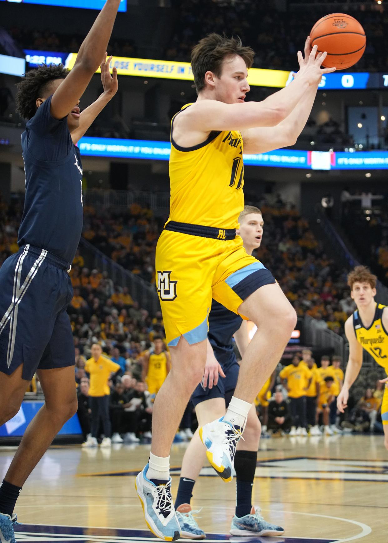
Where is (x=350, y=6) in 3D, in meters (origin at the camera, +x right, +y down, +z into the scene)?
(8.05, -13.58, 35.44)

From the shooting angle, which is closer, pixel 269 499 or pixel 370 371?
pixel 269 499

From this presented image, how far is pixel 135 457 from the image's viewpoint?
11680mm

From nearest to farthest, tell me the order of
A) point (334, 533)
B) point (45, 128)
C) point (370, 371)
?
point (45, 128) → point (334, 533) → point (370, 371)

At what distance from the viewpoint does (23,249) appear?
13.1ft

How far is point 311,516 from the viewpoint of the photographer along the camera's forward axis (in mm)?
5652

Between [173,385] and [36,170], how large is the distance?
4.86 ft

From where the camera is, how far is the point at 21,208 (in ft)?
85.6

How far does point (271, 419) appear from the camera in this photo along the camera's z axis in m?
17.0

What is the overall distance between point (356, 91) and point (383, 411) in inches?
1157

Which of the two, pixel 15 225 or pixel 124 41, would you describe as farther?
pixel 124 41

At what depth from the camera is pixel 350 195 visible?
36438 mm

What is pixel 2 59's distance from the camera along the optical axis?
24922 mm

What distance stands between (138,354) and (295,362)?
395 cm

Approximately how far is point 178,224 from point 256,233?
5.13ft

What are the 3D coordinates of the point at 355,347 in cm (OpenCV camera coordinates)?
(173, 82, 740)

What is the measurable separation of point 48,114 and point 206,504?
4146 millimetres

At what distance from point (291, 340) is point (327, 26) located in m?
19.9

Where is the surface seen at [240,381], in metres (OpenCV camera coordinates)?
(0.26, 0.63, 3.96)

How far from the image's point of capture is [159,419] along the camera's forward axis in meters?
4.02

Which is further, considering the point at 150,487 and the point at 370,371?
the point at 370,371

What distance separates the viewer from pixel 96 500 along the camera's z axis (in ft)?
22.1

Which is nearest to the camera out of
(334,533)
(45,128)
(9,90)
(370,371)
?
(45,128)
